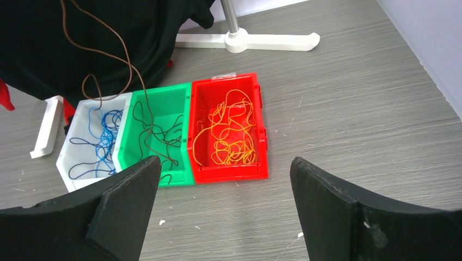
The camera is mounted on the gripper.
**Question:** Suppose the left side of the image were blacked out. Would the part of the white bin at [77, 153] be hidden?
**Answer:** yes

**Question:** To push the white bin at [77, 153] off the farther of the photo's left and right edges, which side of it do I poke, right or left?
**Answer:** left

